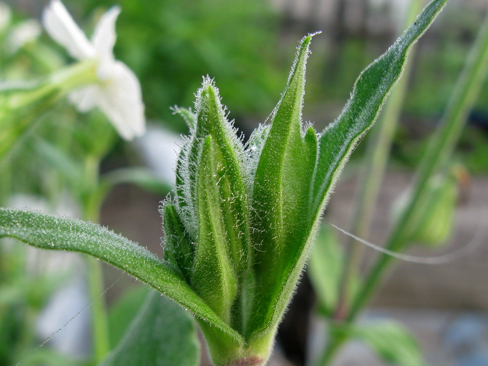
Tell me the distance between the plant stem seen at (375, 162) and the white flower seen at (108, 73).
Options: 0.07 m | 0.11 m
0.07 m
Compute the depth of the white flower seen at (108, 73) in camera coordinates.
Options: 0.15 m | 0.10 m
0.15 m
